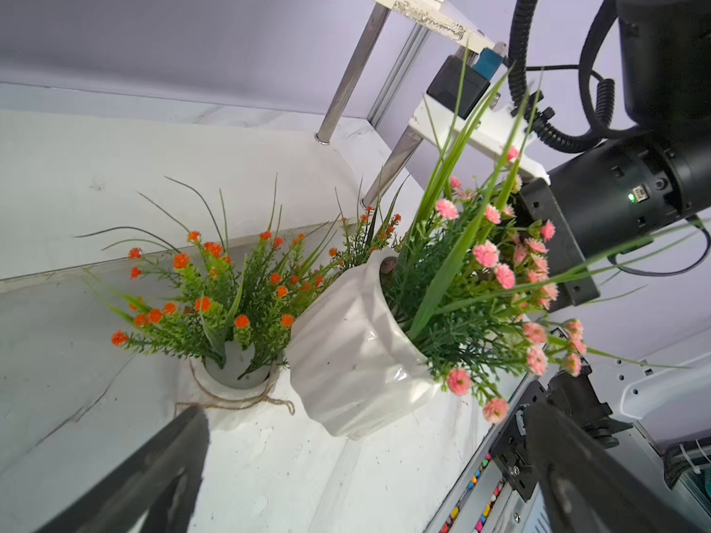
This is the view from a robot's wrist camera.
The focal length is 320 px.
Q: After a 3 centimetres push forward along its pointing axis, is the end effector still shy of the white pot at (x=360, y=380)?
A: Yes
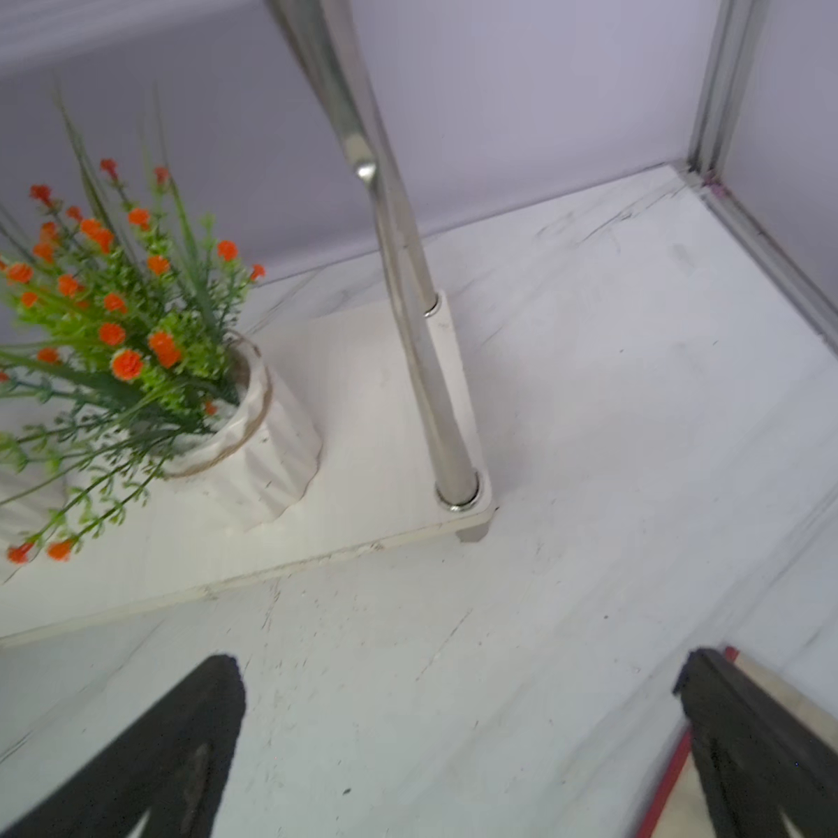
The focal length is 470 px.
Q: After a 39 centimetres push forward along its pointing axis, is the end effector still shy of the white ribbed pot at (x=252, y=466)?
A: No
